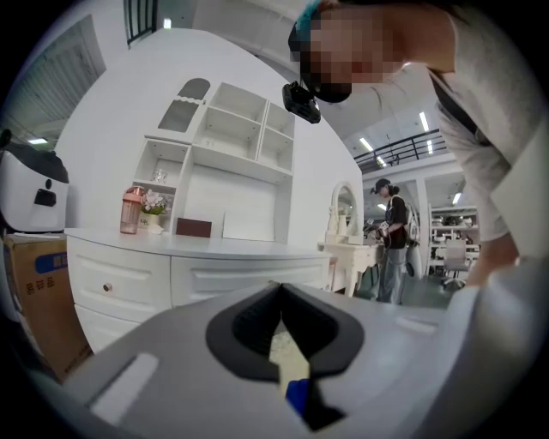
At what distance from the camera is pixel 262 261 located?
39.4cm

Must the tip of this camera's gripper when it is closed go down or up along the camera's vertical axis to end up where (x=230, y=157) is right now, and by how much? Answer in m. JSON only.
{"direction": "up", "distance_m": 0.452}

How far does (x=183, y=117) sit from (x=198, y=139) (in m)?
0.170

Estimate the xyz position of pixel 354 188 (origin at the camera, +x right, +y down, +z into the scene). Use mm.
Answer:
(1165, -507, 1763)

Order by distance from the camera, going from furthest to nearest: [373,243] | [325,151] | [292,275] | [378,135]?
[378,135], [325,151], [373,243], [292,275]

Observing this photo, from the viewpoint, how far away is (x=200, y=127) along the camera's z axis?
631 mm

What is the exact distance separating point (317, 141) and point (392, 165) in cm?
373.4

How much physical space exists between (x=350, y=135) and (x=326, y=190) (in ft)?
16.198

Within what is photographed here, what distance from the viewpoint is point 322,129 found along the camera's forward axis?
150.2 centimetres

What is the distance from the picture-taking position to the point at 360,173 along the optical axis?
6.600ft

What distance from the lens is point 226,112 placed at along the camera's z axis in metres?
0.680

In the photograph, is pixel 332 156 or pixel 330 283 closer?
pixel 330 283

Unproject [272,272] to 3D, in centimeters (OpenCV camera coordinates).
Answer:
(-1.8, 16.8, 41.2)

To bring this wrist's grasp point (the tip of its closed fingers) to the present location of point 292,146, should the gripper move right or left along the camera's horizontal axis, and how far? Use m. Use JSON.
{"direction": "right", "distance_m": 0.113}

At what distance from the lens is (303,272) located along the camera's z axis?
0.479m

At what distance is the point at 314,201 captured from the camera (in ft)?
4.391

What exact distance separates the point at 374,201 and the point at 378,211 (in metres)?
1.146

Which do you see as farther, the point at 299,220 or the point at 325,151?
the point at 325,151

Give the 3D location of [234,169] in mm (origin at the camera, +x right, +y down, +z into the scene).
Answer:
(-316, -384, 884)

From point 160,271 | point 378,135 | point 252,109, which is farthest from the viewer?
point 378,135

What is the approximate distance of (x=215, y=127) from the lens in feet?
2.649

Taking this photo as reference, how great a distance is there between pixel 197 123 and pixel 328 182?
141.4 centimetres

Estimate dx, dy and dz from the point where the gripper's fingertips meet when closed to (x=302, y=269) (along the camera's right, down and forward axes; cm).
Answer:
(8.7, 13.3, 36.8)

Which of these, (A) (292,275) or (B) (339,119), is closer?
(A) (292,275)

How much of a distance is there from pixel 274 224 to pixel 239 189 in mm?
397

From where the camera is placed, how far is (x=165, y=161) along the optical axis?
0.674 meters

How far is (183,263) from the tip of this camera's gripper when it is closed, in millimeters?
313
